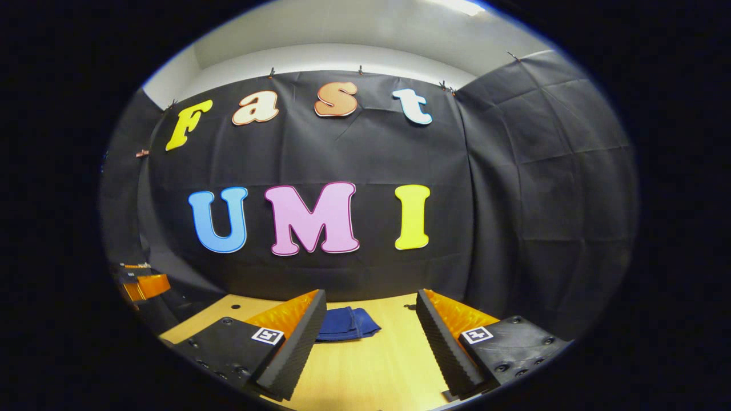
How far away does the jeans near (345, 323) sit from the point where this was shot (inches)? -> I'd estimate 21.9 inches.
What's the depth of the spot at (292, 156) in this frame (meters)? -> It's 0.702 meters away.
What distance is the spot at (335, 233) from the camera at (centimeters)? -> Maybe 71.7 centimeters.
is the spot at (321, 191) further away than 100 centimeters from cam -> No
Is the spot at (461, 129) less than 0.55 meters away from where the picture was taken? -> No
